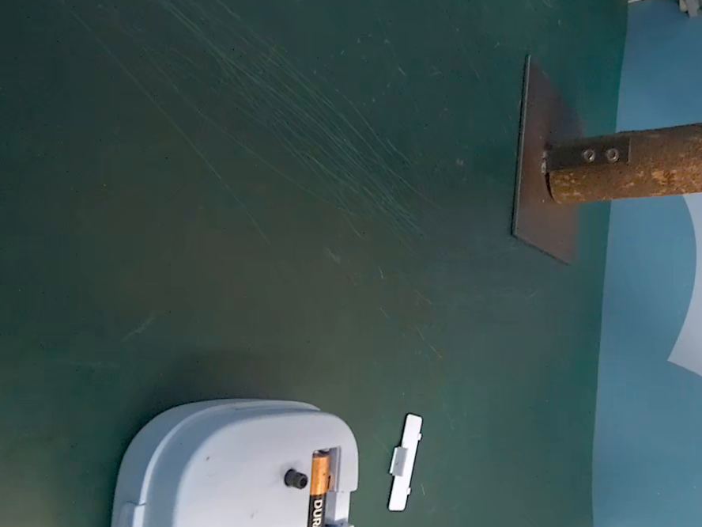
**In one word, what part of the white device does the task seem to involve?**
Battery

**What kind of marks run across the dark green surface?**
Thin, light scratches

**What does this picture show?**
A rounded white device with a Duracell battery in its open compartment lies on a scratched green surface, near a small white cover piece and a wooden post on a flat metal base.

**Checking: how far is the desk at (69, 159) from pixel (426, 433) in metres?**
approx. 0.236 m

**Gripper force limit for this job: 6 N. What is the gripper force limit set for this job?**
6 N

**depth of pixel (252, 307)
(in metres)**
approx. 0.253 m

